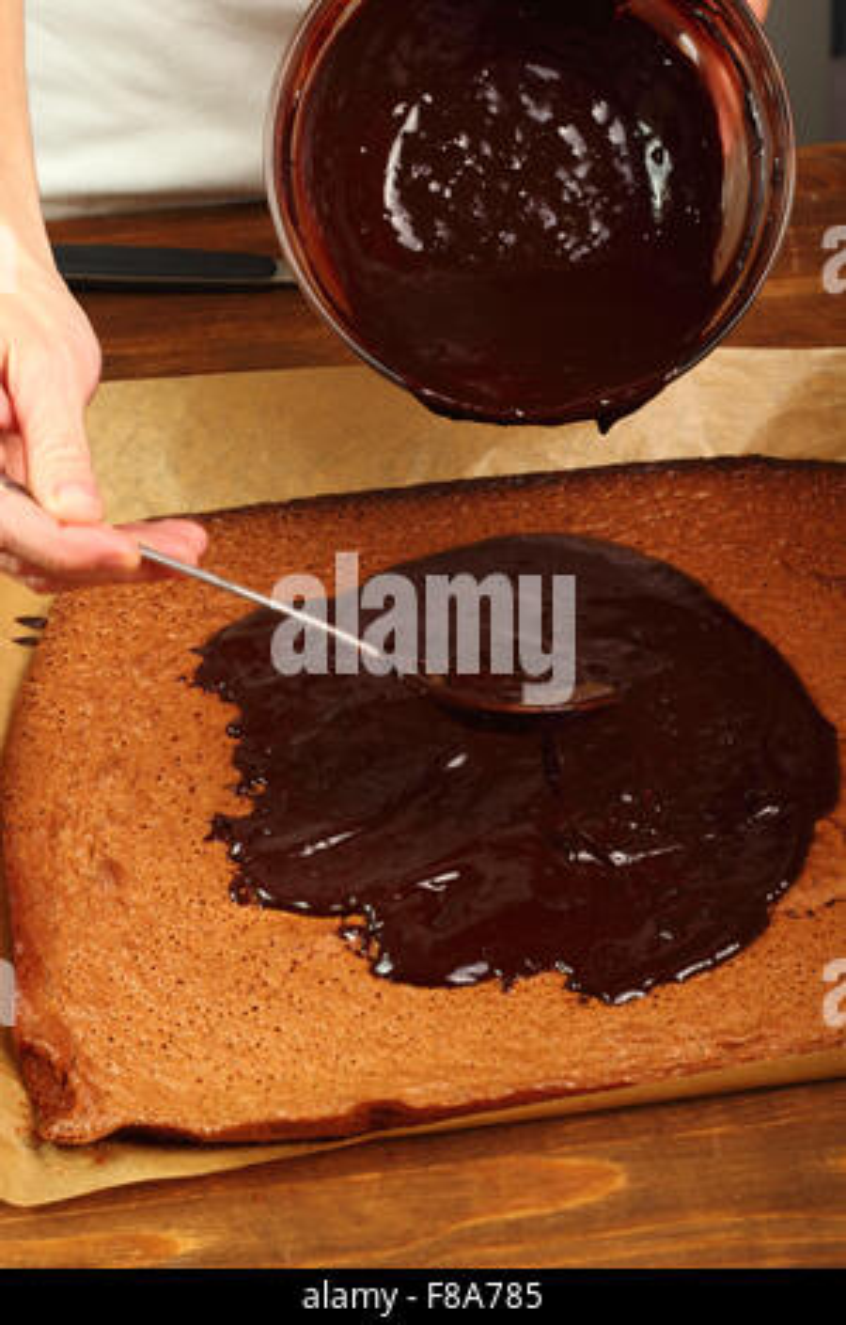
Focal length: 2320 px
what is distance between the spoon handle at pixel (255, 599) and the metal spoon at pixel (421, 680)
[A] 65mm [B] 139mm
[A]

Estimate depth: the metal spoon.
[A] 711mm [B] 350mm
[A]

